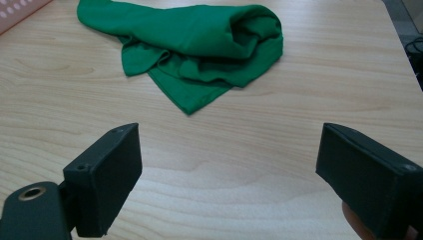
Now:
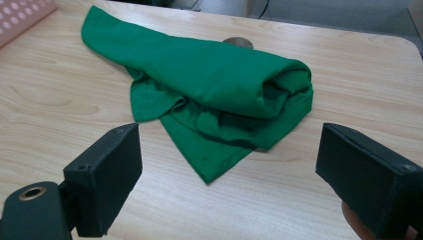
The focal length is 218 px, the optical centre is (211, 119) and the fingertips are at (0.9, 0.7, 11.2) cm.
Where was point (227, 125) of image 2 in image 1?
[206, 70]
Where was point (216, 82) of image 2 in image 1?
[193, 30]
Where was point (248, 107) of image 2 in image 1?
[220, 44]
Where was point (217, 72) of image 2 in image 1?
[194, 23]
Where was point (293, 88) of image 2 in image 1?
[262, 32]
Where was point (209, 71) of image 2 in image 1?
[187, 24]
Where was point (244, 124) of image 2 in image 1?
[222, 68]
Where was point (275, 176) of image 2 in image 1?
[250, 106]
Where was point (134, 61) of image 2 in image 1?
[123, 27]
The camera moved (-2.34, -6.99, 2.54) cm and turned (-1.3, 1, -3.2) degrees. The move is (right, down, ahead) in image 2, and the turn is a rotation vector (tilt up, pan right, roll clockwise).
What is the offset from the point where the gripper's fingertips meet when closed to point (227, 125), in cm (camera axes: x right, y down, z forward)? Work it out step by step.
In image 1: (206, 70)
Lens distortion: small
Corrected for the turn = (206, 70) rotated by (1.3, -1, 3.2) degrees = (205, 64)
Shift in y = 64 - 125 = -61 px
Pixels from centre = 64 - 119 = -55 px
Depth = (focal length * move down - pixels from centre * move ahead) / shift = (218 * (-6.99) - (-55) * 2.54) / (-61) = (-1523.82 - (-139.7)) / (-61) = -1384.12 / (-61) = 22.7 cm
Right of the camera = (x - centre x) * depth / focal length = (227 - 211) * 22.7 / 218 = 1.7 cm
Down from the camera = (y - centre y) * depth / focal length = (125 - 119) * 22.7 / 218 = 0.6 cm
Offset = (right, down, depth) - fingertips = (1.7, 0.6, 22.7) - (0.9, 0.7, 11.2) = (0.8, -0.1, 11.5) cm
Would closing now pinch that exact spot? no
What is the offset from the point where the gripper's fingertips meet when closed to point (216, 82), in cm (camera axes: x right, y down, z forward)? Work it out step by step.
In image 1: (193, 30)
Lens distortion: small
Corrected for the turn = (193, 30) rotated by (1.3, -1, 3.2) degrees = (194, 23)
Shift in y = 23 - 82 = -59 px
Pixels from centre = 23 - 119 = -96 px
Depth = (focal length * move down - pixels from centre * move ahead) / shift = (218 * (-6.99) - (-96) * 2.54) / (-59) = (-1523.82 - (-243.84)) / (-59) = -1279.98 / (-59) = 21.7 cm
Right of the camera = (x - centre x) * depth / focal length = (216 - 211) * 21.7 / 218 = 0.5 cm
Down from the camera = (y - centre y) * depth / focal length = (82 - 119) * 21.7 / 218 = -3.7 cm
Offset = (right, down, depth) - fingertips = (0.5, -3.7, 21.7) - (0.9, 0.7, 11.2) = (-0.4, -4.4, 10.5) cm
Would closing now pinch that exact spot? no
